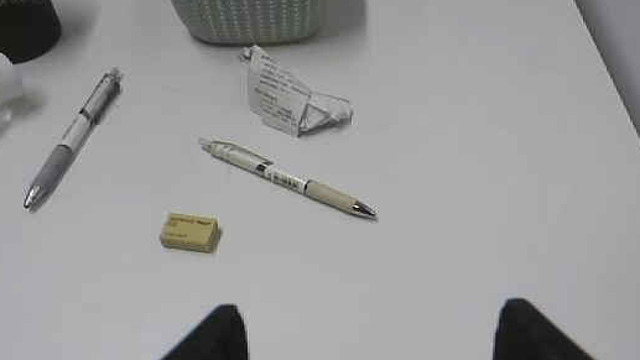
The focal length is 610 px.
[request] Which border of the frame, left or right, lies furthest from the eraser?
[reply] right
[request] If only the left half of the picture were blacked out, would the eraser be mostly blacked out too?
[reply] yes
